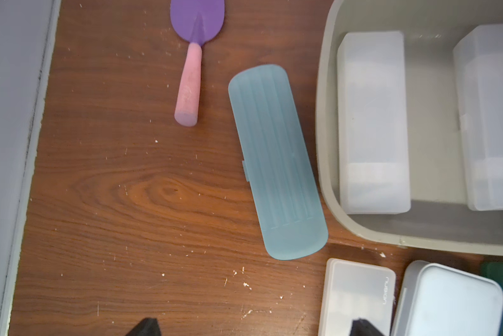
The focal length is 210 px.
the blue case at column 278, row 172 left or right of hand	Right.
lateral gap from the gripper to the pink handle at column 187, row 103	Left by 7.8 centimeters.
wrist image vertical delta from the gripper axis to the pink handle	Up by 6.7 centimeters.
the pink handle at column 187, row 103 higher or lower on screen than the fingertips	Higher.
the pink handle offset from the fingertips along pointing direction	20.7 centimeters.
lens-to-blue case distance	25.7 centimeters.
